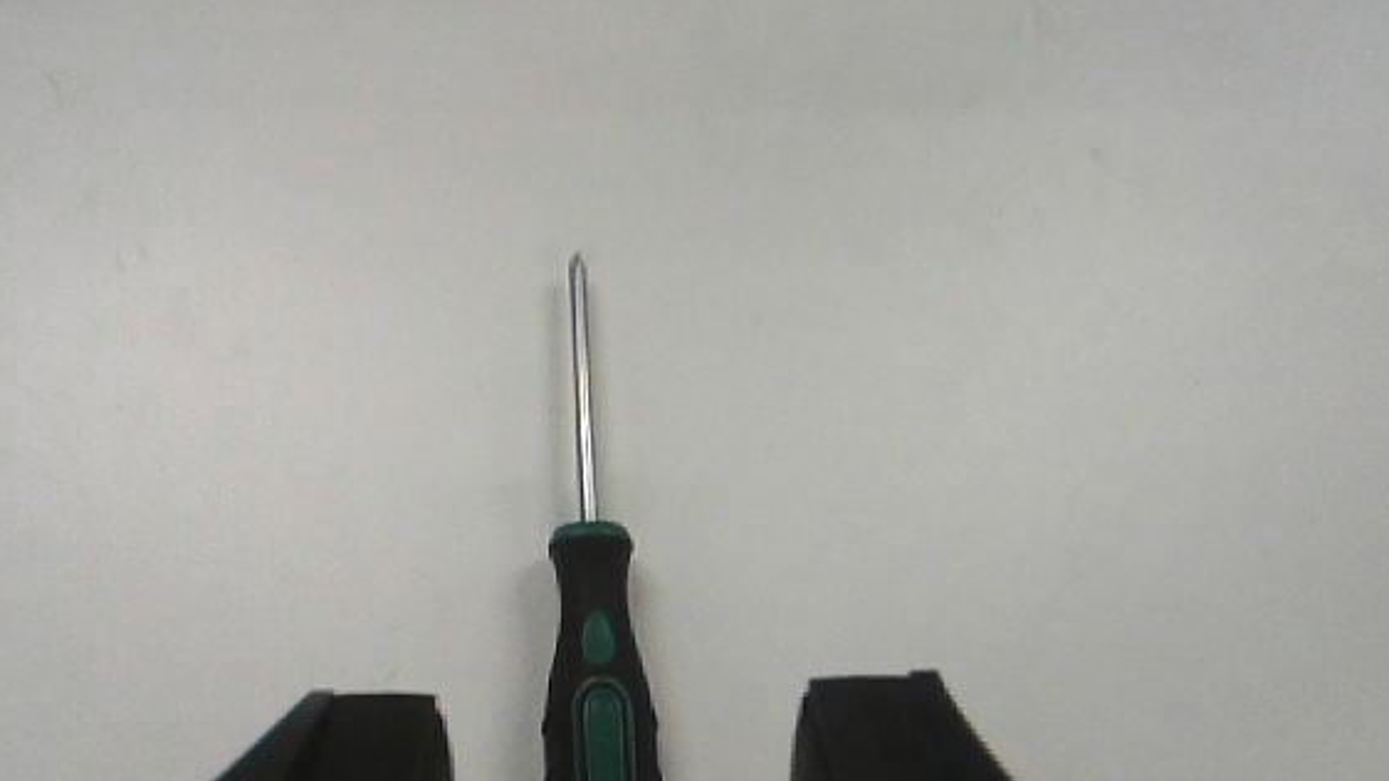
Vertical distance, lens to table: 14.4 in
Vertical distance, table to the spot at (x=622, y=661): 1.3 in
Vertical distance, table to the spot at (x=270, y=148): 0.0 in
